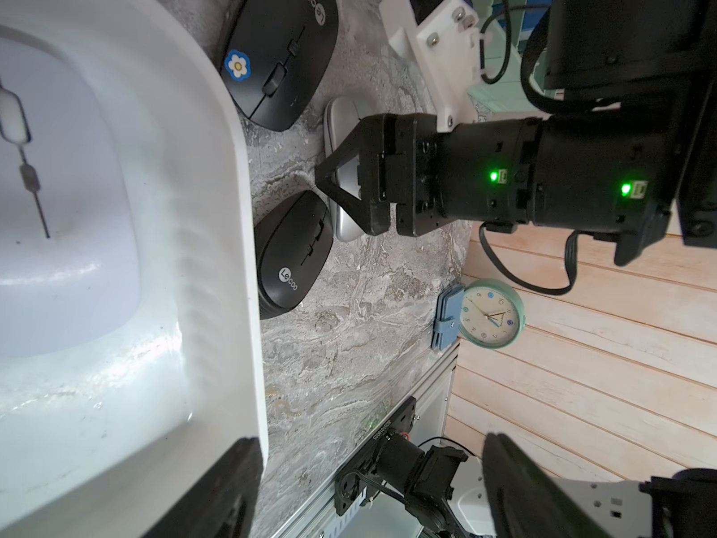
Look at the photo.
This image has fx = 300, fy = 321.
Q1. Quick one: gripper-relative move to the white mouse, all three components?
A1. left by 119 millimeters, up by 59 millimeters, forward by 45 millimeters

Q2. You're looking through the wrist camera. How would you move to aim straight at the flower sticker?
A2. left by 68 millimeters, up by 108 millimeters

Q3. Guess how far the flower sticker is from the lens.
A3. 153 millimeters

